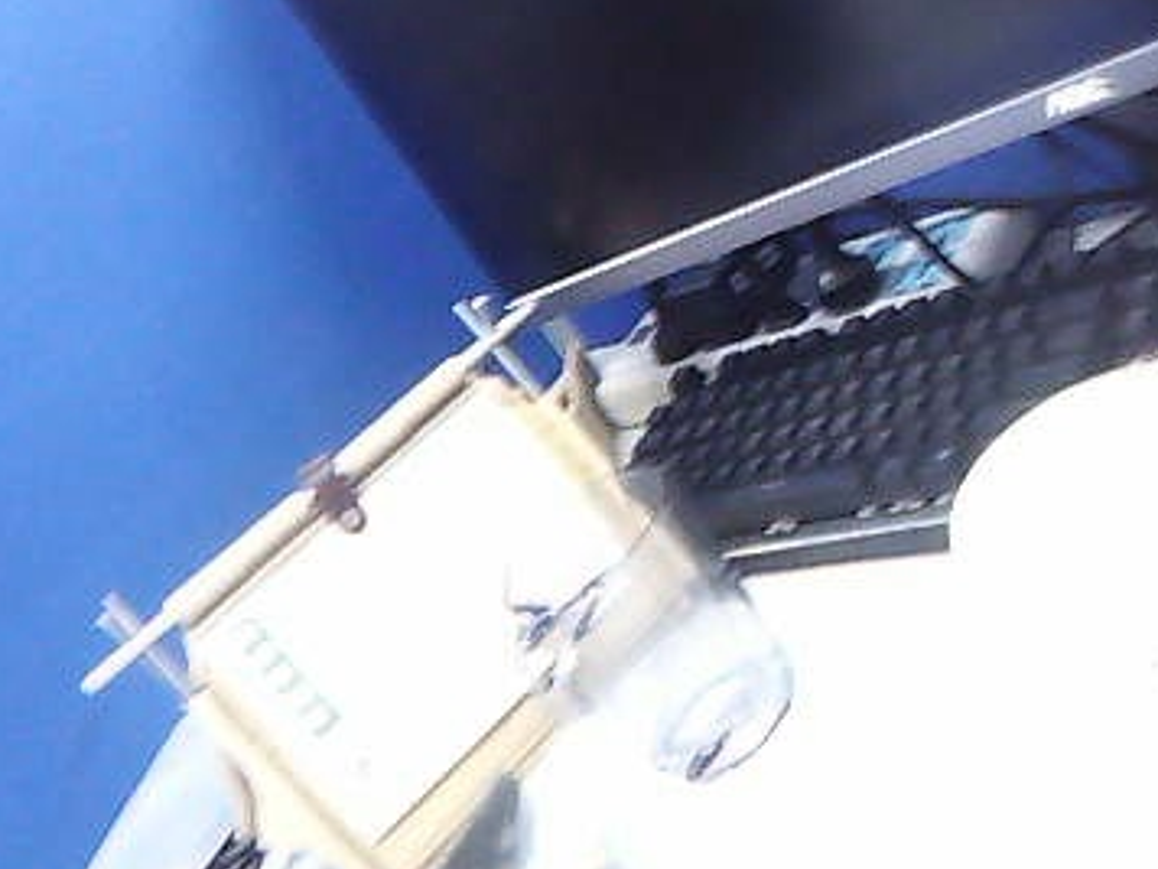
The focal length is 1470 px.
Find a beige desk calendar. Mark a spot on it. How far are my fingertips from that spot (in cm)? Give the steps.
Where the fingertips would meet: pixel (537, 795), depth ≈ 9.6 cm
Beige desk calendar: pixel (401, 633), depth ≈ 64.9 cm
Forward = object depth - fingertip depth = 64.9 - 9.6 = 55.3 cm
Right of the fingertips ≈ -11.1 cm
Down from the fingertips ≈ 14.4 cm
Straight-line distance = √(forward² + right² + down²) = √(55.3² + (-11.1)² + 14.4²) = 58.2 cm
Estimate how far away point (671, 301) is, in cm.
86.8
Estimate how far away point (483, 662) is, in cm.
65.0
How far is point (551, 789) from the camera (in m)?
0.632
